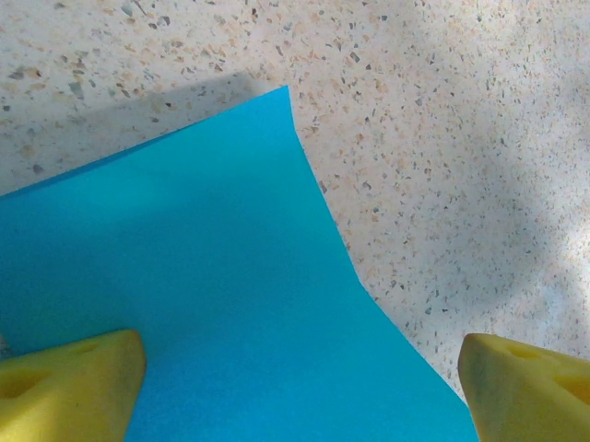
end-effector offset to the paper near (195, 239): 3.1 cm left, 2.0 cm up, 2.4 cm forward
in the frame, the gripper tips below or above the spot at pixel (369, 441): above
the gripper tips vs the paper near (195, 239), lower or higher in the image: lower
